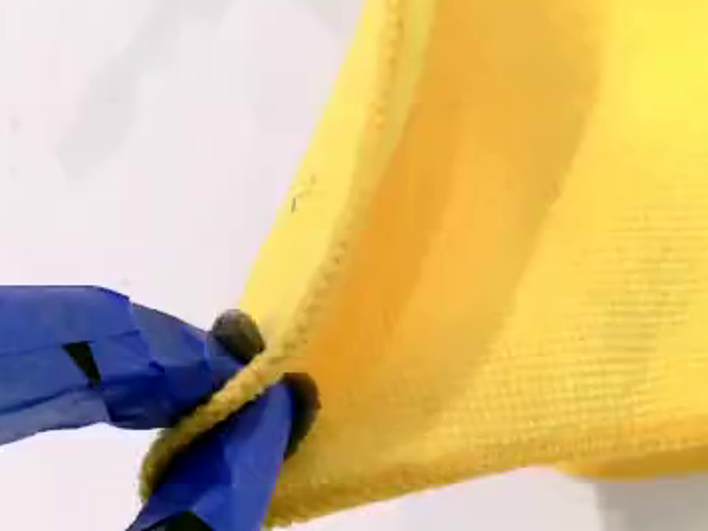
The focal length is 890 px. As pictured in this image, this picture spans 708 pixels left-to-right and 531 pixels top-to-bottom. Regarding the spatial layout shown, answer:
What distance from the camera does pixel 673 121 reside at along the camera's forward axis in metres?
0.199

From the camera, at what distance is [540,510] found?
0.280m

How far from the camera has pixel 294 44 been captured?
14.53 inches

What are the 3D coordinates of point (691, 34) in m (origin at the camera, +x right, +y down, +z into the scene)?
(0.078, -0.053, 0.211)

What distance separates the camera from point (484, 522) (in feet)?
0.961

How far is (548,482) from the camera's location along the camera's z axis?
0.911ft

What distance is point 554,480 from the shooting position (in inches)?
10.87

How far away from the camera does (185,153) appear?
1.389 ft

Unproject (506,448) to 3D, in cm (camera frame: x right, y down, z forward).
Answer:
(2.7, 3.3, 16.1)

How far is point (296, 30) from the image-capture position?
368 millimetres

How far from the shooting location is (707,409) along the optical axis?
17.6cm
